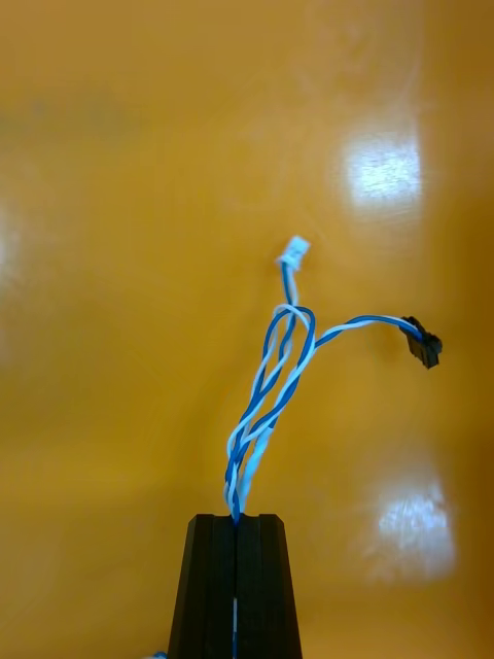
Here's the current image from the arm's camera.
Question: Point <150, 56> vs point <150, 493>, which is nearer the lens? Answer in a sentence.
Answer: In this photo, of point <150, 56> and point <150, 493>, the one closer to the camera is point <150, 56>.

Question: Who's closer to the camera, point <209, 126> or point <351, 501>? Answer in a sentence.
Answer: Measured from the camera, the closer of point <209, 126> and point <351, 501> is point <209, 126>.

Question: Measure the straight-line distance from point <209, 126> to point <351, 501>. Tell me briefly.
Answer: Straight-line distance, point <209, 126> to point <351, 501>: 117 millimeters.

Question: How far does point <138, 526> lie from the point of view of this shot? Answer in a sentence.
Answer: In camera coordinates, point <138, 526> has a depth of 125 millimeters.

Question: At what distance from the camera does point <431, 413> appear? Answer in a sentence.
Answer: The z-distance from the camera to point <431, 413> is 123 millimeters.

Question: How far into the scene is point <168, 331>, counting from the camera? Answer in a sentence.
Answer: The z-distance from the camera to point <168, 331> is 114 millimeters.

